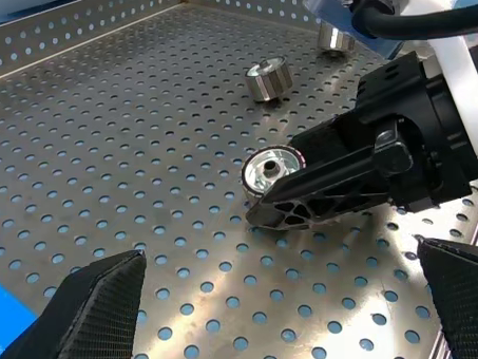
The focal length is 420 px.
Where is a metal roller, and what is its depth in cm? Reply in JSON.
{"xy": [268, 77], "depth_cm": 30.4}
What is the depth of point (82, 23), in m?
0.41
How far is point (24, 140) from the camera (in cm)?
28.2
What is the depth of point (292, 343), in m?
0.18
